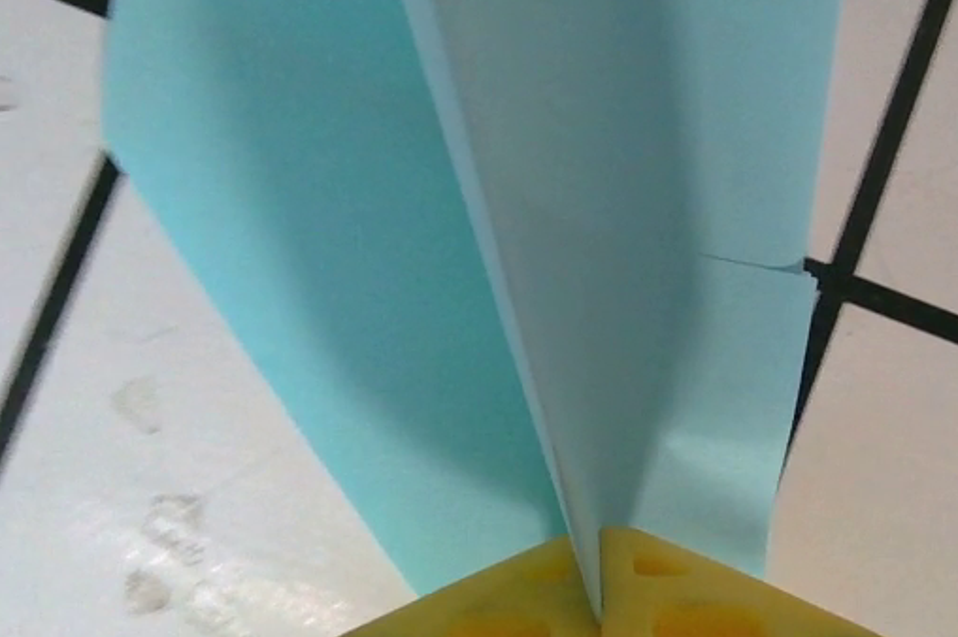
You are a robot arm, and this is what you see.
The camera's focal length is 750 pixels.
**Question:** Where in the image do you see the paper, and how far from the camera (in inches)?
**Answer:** (602, 123), 4.0 inches

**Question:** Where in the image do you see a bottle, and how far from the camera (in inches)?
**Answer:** I don't see a bottle.

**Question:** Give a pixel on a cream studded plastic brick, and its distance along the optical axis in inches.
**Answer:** I don't see a cream studded plastic brick.

